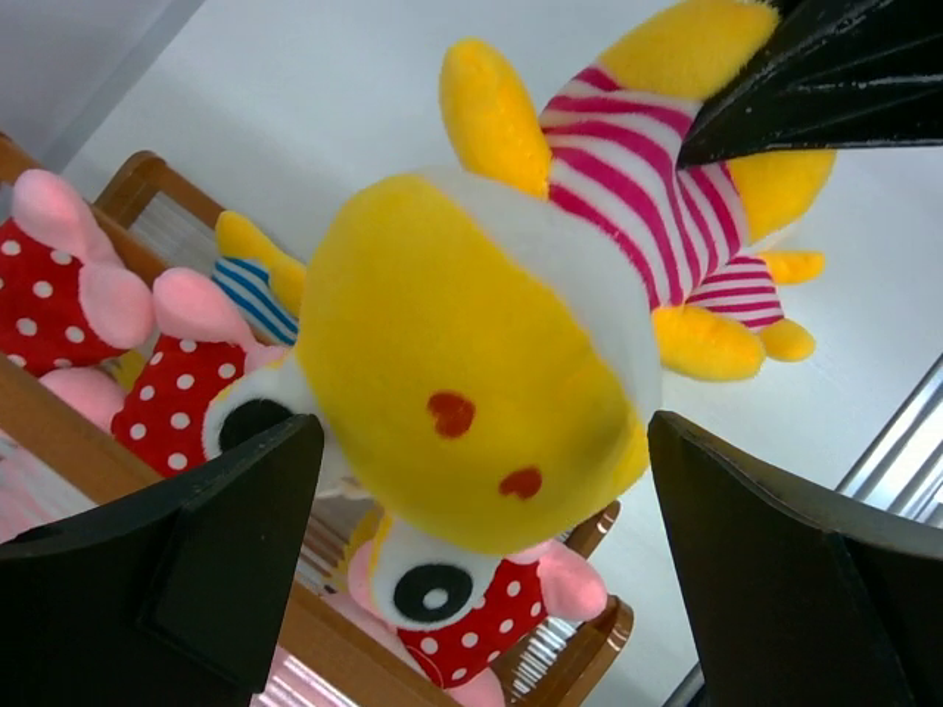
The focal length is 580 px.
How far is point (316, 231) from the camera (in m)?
0.50
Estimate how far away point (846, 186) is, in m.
0.50
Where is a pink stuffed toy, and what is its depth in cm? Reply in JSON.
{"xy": [74, 308], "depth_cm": 28.8}
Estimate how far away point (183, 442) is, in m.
0.28
